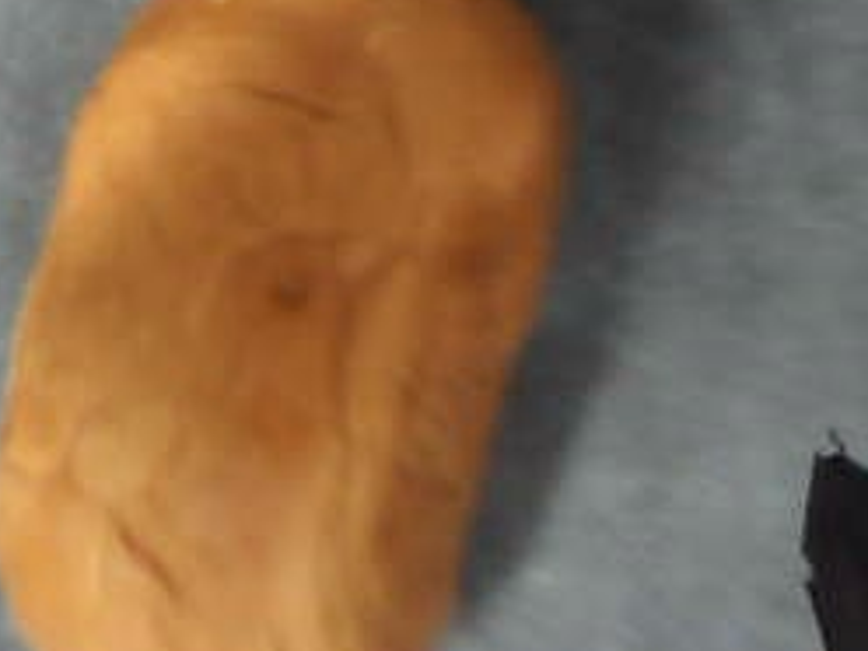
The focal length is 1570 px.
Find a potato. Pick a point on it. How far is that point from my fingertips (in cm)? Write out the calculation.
Where the fingertips would meet: pixel (264, 517), depth ≈ 12.3 cm
Potato: pixel (278, 358), depth ≈ 14.5 cm
Forward = object depth - fingertip depth = 14.5 - 12.3 = 2.2 cm
Right of the fingertips ≈ 0.1 cm
Down from the fingertips ≈ -0.9 cm
Straight-line distance = √(forward² + right² + down²) = √(2.2² + 0.1² + (-0.9)²) = 2.4 cm
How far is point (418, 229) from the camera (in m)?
0.145
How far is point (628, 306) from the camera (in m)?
0.184
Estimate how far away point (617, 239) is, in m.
0.184
